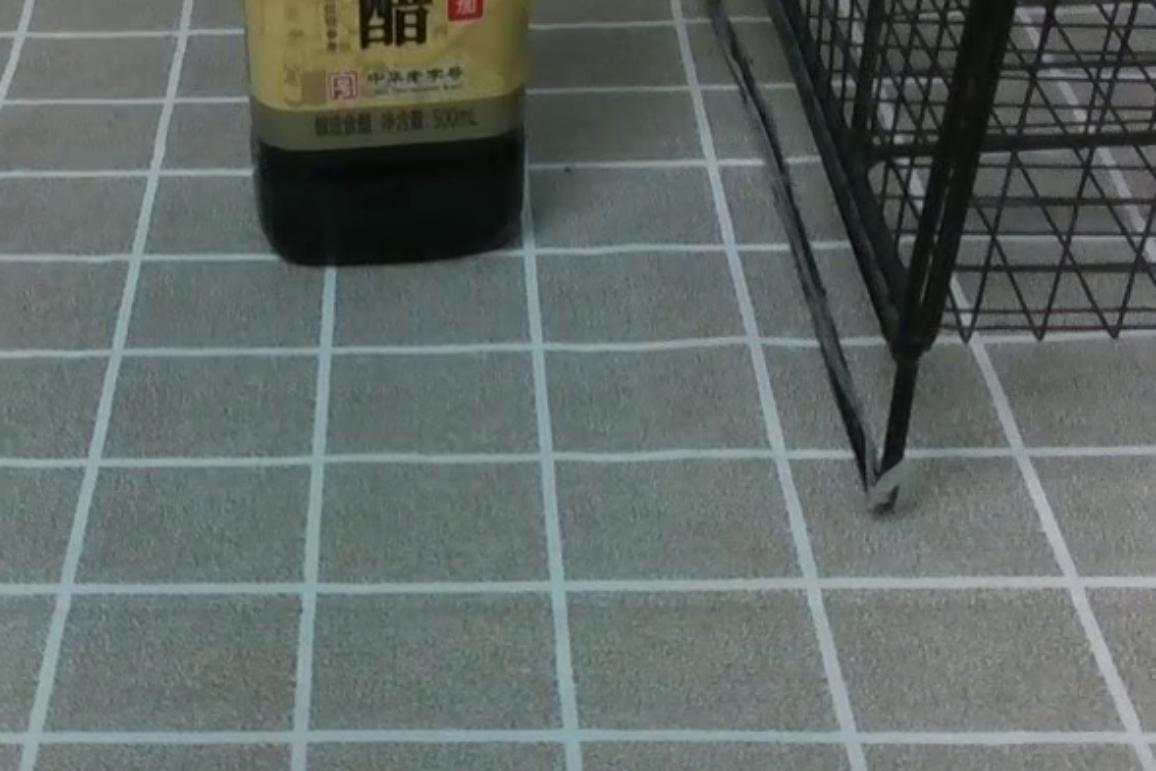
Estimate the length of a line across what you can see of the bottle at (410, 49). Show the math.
Real size: about 6.0 cm
Opposite edges: (248, 49), (525, 49)
Size in pixels = 525 - 248 = 277 px
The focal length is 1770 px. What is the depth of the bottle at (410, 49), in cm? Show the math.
Depth = focal length * real size / size in pixels = 1770 * 6.0 / 277 = 38.3 cm
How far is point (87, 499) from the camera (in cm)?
36.3
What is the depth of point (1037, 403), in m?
0.38
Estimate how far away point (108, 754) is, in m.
0.31
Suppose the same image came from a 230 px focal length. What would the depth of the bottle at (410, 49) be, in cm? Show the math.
Depth = focal length * real size / size in pixels = 230 * 6.0 / 277 = 5.0 cm
